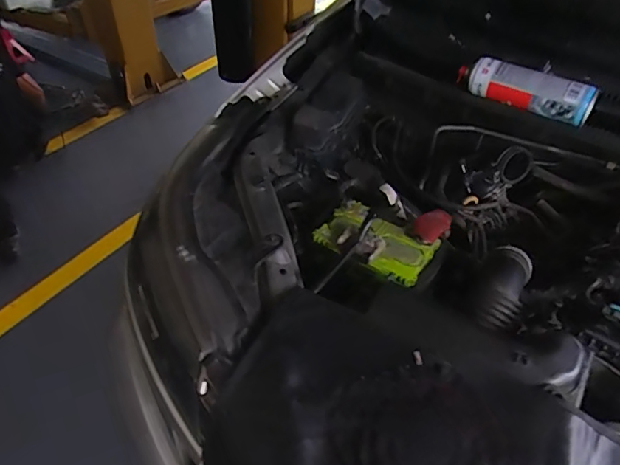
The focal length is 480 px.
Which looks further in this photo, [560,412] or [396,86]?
[396,86]

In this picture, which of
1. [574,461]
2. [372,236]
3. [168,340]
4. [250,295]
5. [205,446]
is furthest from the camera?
[168,340]

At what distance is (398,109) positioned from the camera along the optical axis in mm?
1127

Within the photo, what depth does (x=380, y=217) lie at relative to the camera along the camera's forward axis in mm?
846

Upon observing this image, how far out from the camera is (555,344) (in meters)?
0.632

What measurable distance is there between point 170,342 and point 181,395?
117mm

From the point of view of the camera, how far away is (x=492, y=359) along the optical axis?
0.606 meters

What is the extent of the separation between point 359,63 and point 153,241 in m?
0.568

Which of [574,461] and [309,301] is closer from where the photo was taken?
[574,461]

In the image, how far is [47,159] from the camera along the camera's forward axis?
233.3cm

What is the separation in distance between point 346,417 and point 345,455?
42mm

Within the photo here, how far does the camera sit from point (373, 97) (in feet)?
3.586

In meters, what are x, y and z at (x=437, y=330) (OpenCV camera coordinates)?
(0.172, 0.132, 0.644)

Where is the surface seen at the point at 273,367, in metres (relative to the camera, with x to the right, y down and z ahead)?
(-0.046, 0.171, 0.605)

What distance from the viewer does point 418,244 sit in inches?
31.11

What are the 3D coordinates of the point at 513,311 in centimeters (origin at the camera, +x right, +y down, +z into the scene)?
(29.8, 11.5, 69.9)

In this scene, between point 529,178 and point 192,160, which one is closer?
point 192,160

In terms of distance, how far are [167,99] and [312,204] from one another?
2.087m

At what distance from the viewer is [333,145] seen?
945mm

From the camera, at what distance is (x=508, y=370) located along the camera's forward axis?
0.595 meters

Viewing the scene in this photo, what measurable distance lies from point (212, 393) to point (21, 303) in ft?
4.920

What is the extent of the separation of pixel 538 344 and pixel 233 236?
1.528 feet

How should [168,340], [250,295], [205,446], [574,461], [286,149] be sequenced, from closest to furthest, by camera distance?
[574,461] < [205,446] < [250,295] < [286,149] < [168,340]
